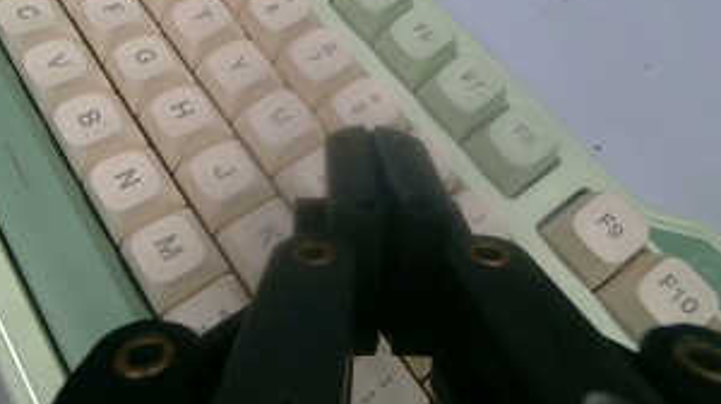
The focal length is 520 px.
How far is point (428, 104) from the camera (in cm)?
13.7
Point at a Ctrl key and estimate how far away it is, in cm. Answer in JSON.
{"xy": [657, 294], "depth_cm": 11.3}
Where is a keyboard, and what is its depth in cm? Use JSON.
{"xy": [130, 27], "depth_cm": 13.7}
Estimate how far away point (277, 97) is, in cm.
13.0
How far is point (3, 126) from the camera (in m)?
0.12
